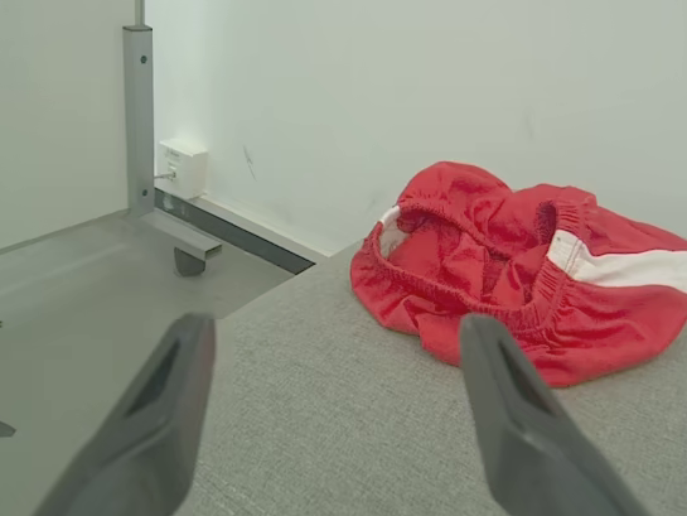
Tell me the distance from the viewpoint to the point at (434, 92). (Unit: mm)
About 843 mm
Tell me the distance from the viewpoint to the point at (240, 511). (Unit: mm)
About 262 mm
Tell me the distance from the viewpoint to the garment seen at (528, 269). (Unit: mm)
About 372 mm
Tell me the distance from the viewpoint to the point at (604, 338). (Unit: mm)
About 344 mm
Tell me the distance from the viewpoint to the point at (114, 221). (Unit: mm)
About 1091 mm
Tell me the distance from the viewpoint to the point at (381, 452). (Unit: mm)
About 282 mm
